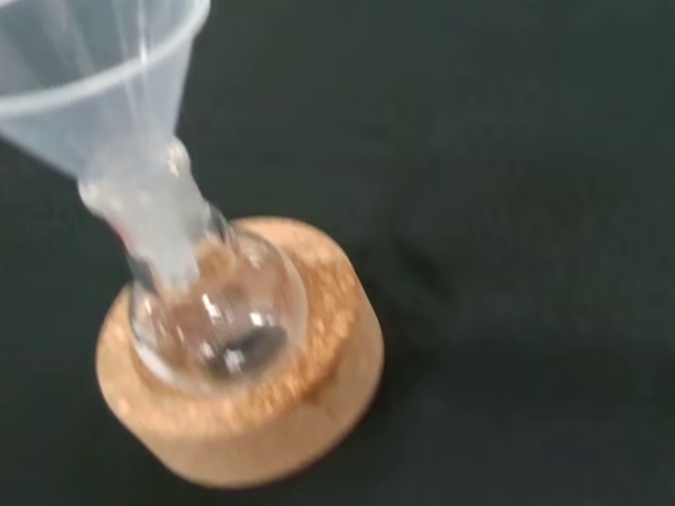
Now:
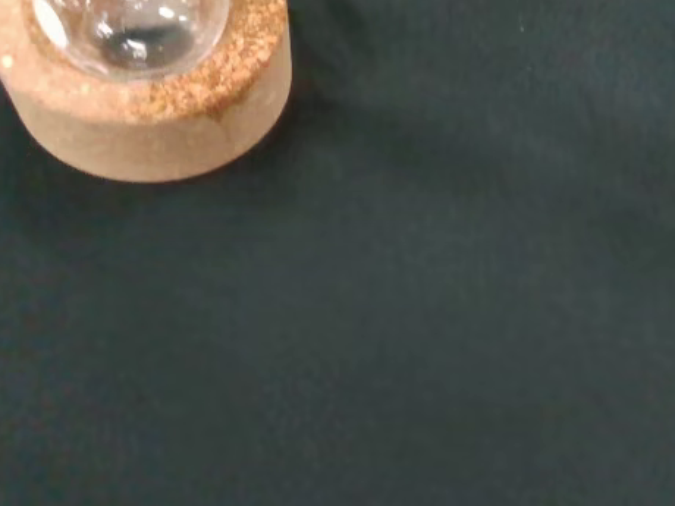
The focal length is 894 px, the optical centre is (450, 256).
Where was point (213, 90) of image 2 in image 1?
[304, 378]
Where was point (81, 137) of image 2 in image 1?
[200, 455]
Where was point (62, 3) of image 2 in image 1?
[157, 343]
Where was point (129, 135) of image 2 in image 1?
[240, 442]
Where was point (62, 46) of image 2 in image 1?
[168, 378]
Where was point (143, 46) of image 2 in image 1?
[241, 355]
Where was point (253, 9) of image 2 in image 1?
[327, 294]
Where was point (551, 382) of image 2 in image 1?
out of view
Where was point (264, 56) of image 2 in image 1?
[344, 333]
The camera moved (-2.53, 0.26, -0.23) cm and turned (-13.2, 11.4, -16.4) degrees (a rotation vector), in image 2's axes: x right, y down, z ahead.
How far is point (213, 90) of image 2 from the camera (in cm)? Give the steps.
Match in image 1: (304, 378)
Lens distortion: small
Corrected for the turn = (304, 378) rotated by (13.2, -11.4, 16.4) degrees = (114, 99)
Shift in x = 114 - 213 = -99 px
Pixels from centre = 114 - 450 = -336 px
Depth = (focal length × move right - pixels from centre × move ahead) / shift = (894 × (-2.53) - (-336) × (-0.23)) / (-99) = (-2261.82 - 77.28) / (-99) = -2339.1 / (-99) = 23.6 cm
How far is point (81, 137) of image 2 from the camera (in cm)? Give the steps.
Match in image 1: (200, 455)
Lens distortion: small
Corrected for the turn = (200, 455) rotated by (13.2, -11.4, 16.4) degrees = (-19, 146)
Shift in x = -19 - 81 = -100 px
Pixels from centre = -19 - 450 = -469 px
Depth = (focal length × move right - pixels from centre × move ahead) / shift = (894 × (-2.53) - (-469) × (-0.23)) / (-100) = (-2261.82 - 107.87) / (-100) = -2369.69 / (-100) = 23.7 cm
